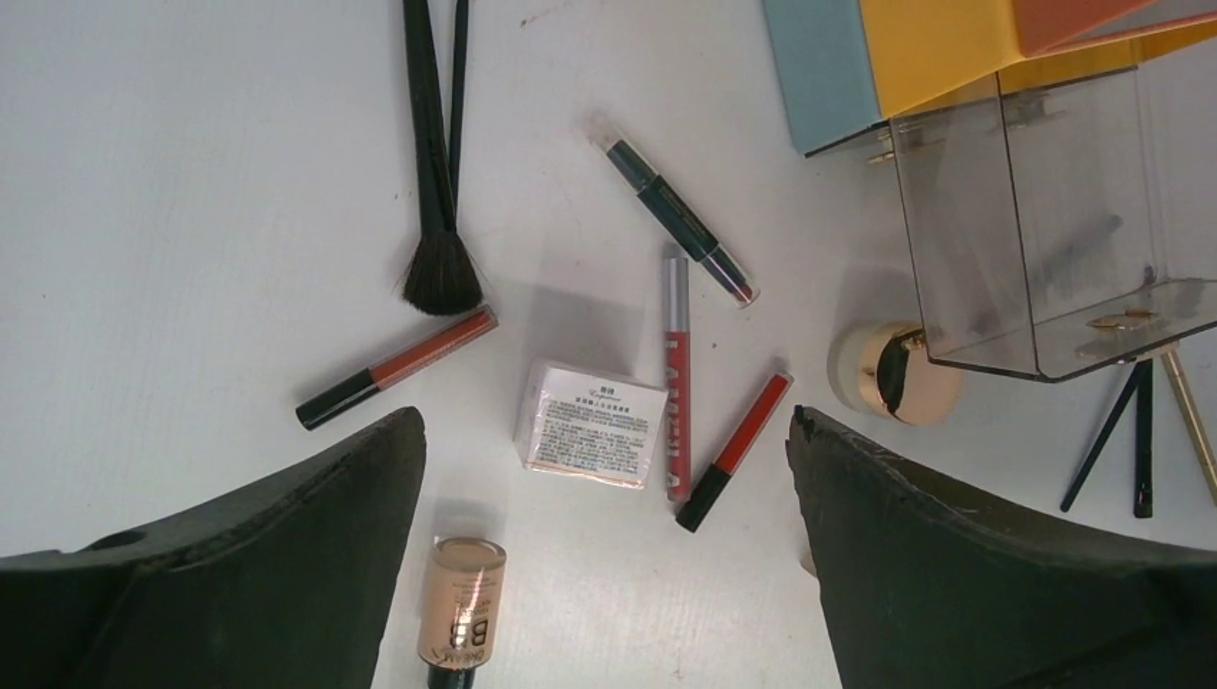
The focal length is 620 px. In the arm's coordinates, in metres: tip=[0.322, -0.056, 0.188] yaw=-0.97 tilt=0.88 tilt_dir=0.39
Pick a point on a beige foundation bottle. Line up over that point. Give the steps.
Beige foundation bottle: at (467, 560)
Going straight down, the gripper lands at: (536, 378)
Gap right in the image ≈ -0.031 m
Gap up in the image ≈ -0.089 m
Image right, in the arm's axes = (cos(yaw), sin(yaw)) = (cos(-0.97), sin(-0.97)) = (0.565, -0.825)
Image up, in the arm's axes = (-sin(yaw), cos(yaw)) = (0.825, 0.565)
Move = gap right × image right + gap up × image up = -0.031 × (0.565, -0.825) + (-0.089) × (0.825, 0.565) = (-0.091, -0.025) m
Target = tip + move = (0.322, -0.056) + (-0.091, -0.025) = (0.231, -0.081) m
Length of the move = √((-0.091)² + (-0.025)²) = 0.094 m
Lined up before moving (within 0.02 m)? 0.094 ≥ 0.02, so no
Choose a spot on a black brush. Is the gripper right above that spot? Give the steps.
Black brush: at (441, 290)
Going straight down, the gripper lands at: (536, 378)
Gap right in the image ≈ -0.041 m
Gap up in the image ≈ 0.040 m
Image right, in the arm's axes = (cos(yaw), sin(yaw)) = (cos(-0.97), sin(-0.97)) = (0.565, -0.825)
Image up, in the arm's axes = (-sin(yaw), cos(yaw)) = (0.825, 0.565)
Move = gap right × image right + gap up × image up = -0.041 × (0.565, -0.825) + 0.040 × (0.825, 0.565) = (0.010, 0.056) m
Target = tip + move = (0.322, -0.056) + (0.010, 0.056) = (0.332, 0.000) m
Length of the move = √(0.010² + 0.056²) = 0.057 m
Lined up (within 0.02 m)? 0.057 ≥ 0.02, so no
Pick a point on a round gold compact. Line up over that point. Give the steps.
Round gold compact: at (889, 383)
Going straight down, the gripper lands at: (536, 378)
Gap right in the image ≈ 0.188 m
Gap up in the image ≈ -0.007 m
Image right, in the arm's axes = (cos(yaw), sin(yaw)) = (cos(-0.97), sin(-0.97)) = (0.565, -0.825)
Image up, in the arm's axes = (-sin(yaw), cos(yaw)) = (0.825, 0.565)
Move = gap right × image right + gap up × image up = 0.188 × (0.565, -0.825) + (-0.007) × (0.825, 0.565) = (0.100, -0.159) m
Target = tip + move = (0.322, -0.056) + (0.100, -0.159) = (0.422, -0.215) m
Length of the move = √(0.100² + (-0.159)²) = 0.188 m
Lined up before moving (within 0.02 m)? 0.188 ≥ 0.02, so no
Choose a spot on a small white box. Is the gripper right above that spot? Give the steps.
Small white box: at (589, 412)
Going straight down, the gripper lands at: (536, 378)
Gap right in the image ≈ 0.022 m
Gap up in the image ≈ -0.015 m
Image right, in the arm's axes = (cos(yaw), sin(yaw)) = (cos(-0.97), sin(-0.97)) = (0.565, -0.825)
Image up, in the arm's axes = (-sin(yaw), cos(yaw)) = (0.825, 0.565)
Move = gap right × image right + gap up × image up = 0.022 × (0.565, -0.825) + (-0.015) × (0.825, 0.565) = (0.000, -0.027) m
Target = tip + move = (0.322, -0.056) + (0.000, -0.027) = (0.322, -0.083) m
Length of the move = √(0.000² + (-0.027)²) = 0.027 m
Lined up (within 0.02 m)? 0.027 ≥ 0.02, so no
